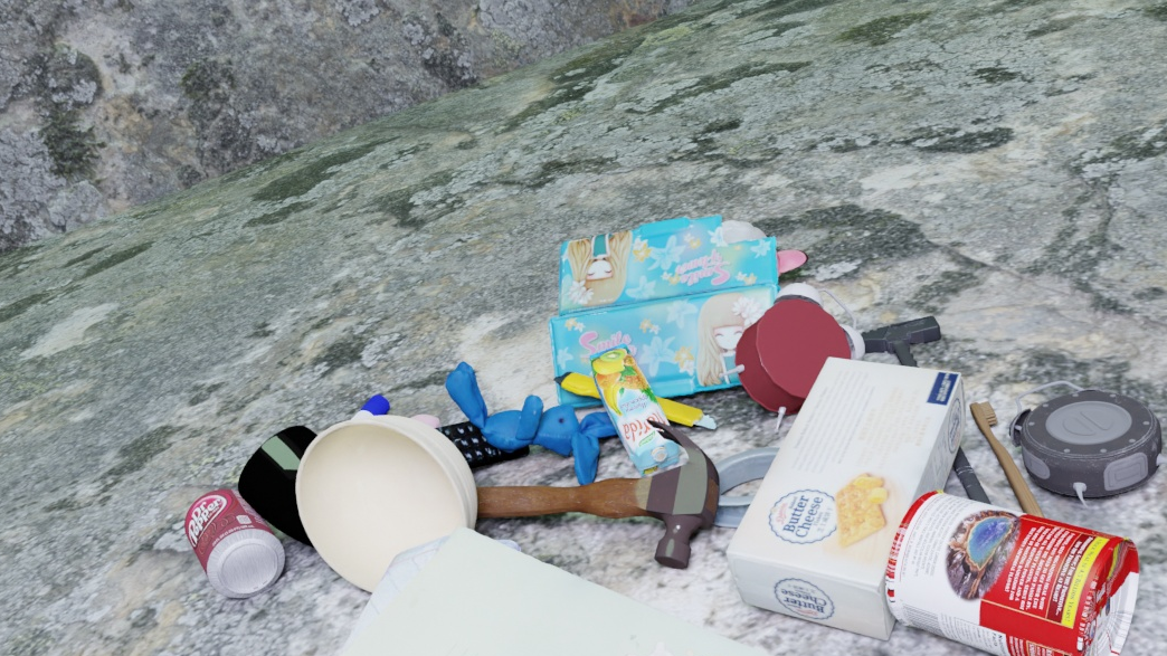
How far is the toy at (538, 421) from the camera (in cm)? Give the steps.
Endpoints: (445, 384), (599, 450)
Physical size ~ 14.9 cm
Size in the image = sqrt((599 - 445)**2 + (450 - 384)**2) = 168 px
Focal length ~ 1030 px
Depth = focal length * physical size / size in the image = 1030 * 14.9 / 168 = 91.4 cm
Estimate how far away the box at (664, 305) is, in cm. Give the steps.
Endpoints: (559, 287), (778, 287)
Physical size ~ 21.1 cm
Size in the image = 778 - 559 = 219 px
Depth = focal length * physical size / size in the image = 1030 * 21.1 / 219 = 99.2 cm
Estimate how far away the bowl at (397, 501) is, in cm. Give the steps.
Endpoints: (309, 540), (457, 447)
Physical size ~ 14.1 cm
Size in the image = sqrt((457 - 309)**2 + (540 - 447)**2) = 175 px
Depth = focal length * physical size / size in the image = 1030 * 14.1 / 175 = 83.0 cm
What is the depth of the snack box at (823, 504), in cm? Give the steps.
Endpoints: (894, 365), (798, 618)
Physical size ~ 19.0 cm
Size in the image = sqrt((894 - 798)**2 + (618 - 365)**2) = 271 px
Depth = focal length * physical size / size in the image = 1030 * 19.0 / 271 = 72.2 cm
